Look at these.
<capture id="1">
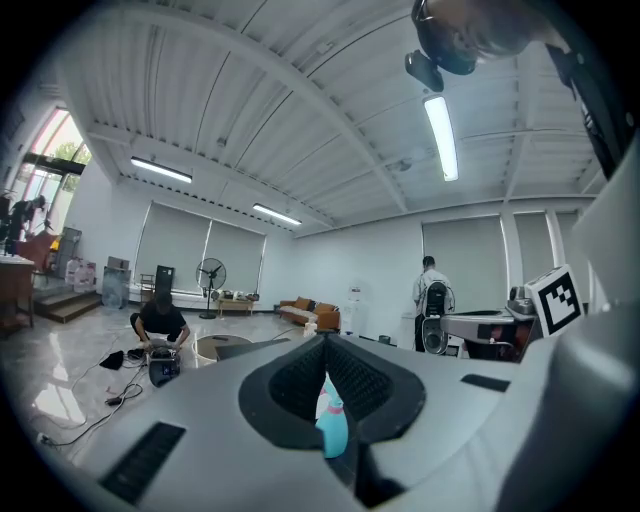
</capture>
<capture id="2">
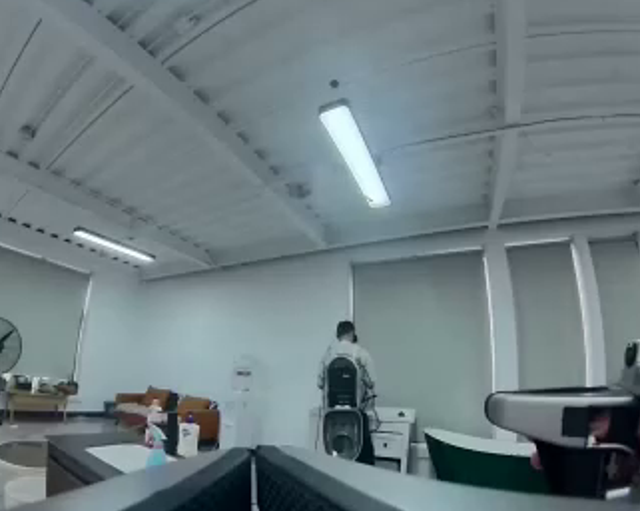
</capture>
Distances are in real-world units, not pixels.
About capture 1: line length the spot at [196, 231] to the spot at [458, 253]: 5.79 m
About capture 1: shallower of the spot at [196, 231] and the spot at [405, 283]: the spot at [405, 283]
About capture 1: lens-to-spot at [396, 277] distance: 2.78 m
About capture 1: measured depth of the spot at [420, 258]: 2.53 m
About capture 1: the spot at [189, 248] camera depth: 3.06 m
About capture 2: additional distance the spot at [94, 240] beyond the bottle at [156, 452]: 2.16 m
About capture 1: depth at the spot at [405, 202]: 2.55 m
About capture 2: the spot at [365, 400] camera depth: 2.28 m
